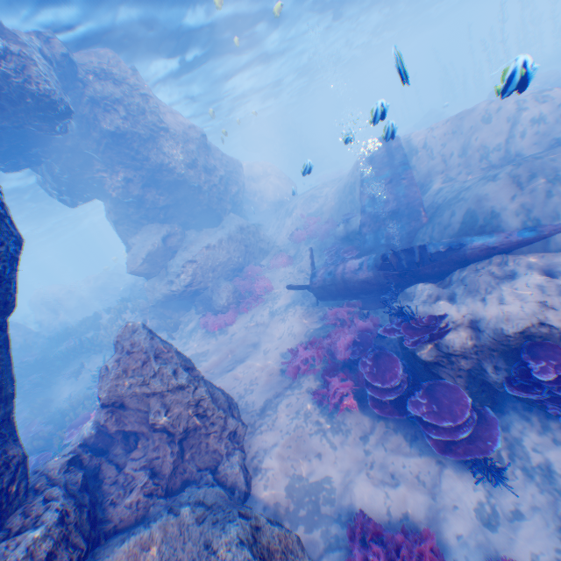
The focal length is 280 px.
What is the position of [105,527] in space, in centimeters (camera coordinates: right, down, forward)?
(-293, 413, 470)

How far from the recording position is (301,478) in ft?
20.8

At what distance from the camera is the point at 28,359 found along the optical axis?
1703 centimetres

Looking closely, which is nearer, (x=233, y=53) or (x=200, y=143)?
(x=200, y=143)

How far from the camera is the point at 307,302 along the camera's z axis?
502 inches

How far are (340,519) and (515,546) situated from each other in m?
2.85

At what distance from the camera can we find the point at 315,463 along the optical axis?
258 inches

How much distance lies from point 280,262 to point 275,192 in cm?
1147

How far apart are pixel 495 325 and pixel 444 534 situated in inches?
153

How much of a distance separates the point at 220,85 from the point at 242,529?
29.0 m

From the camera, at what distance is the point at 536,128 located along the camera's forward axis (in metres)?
9.63

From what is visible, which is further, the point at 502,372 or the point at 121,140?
the point at 121,140

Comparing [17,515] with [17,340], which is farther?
[17,340]

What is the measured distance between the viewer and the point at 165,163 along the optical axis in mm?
14438

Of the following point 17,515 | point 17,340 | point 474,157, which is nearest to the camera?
point 17,515

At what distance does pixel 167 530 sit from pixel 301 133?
5507cm

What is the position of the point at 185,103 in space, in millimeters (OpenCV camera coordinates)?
(-8111, -15063, 23922)

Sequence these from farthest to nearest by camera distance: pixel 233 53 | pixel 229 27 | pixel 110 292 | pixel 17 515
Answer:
pixel 110 292
pixel 233 53
pixel 229 27
pixel 17 515

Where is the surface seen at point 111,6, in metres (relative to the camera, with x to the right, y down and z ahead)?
(-6.32, -10.26, 10.51)

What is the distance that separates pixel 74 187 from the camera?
14250 mm

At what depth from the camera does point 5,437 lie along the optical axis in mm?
4336

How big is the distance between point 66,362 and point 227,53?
22.2 meters

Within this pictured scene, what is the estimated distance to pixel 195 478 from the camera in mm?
6125
